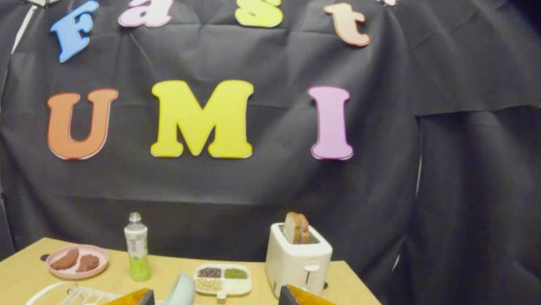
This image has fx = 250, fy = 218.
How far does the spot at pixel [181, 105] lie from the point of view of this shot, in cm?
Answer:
Roughly 82.9 cm.
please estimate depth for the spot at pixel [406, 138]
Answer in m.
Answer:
I'd estimate 0.970 m.
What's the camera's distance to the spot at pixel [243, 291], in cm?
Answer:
About 54.0 cm from the camera.
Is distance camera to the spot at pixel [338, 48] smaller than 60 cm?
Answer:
No.
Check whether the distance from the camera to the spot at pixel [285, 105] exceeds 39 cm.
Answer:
Yes.
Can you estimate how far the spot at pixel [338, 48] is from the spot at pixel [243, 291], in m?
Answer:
Around 1.084 m, point to point.
